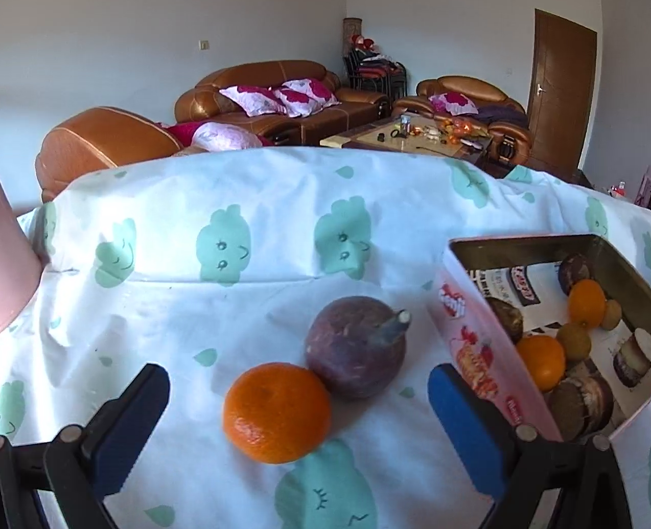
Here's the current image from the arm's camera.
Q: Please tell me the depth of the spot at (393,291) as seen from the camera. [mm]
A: 216 mm.
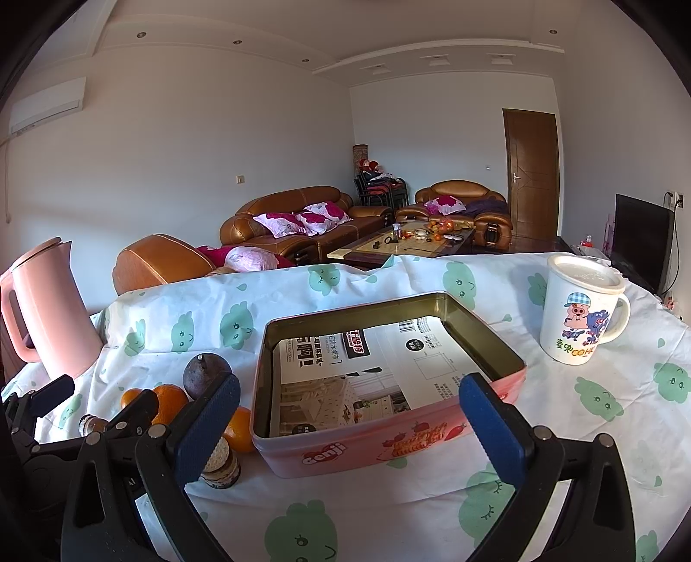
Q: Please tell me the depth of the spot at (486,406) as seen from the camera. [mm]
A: 78 mm.
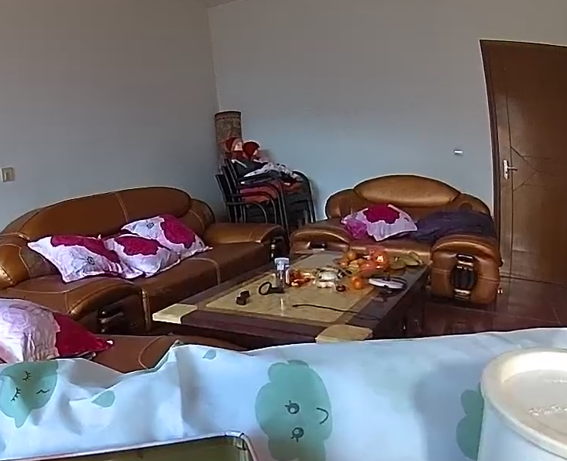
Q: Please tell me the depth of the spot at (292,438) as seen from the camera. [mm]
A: 253 mm.
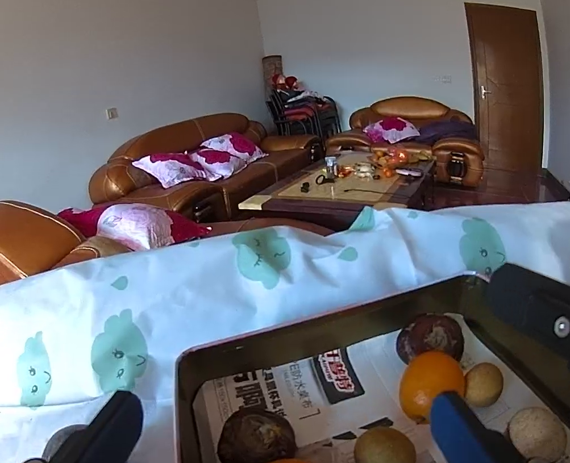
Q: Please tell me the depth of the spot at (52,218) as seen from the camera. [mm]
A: 1019 mm.
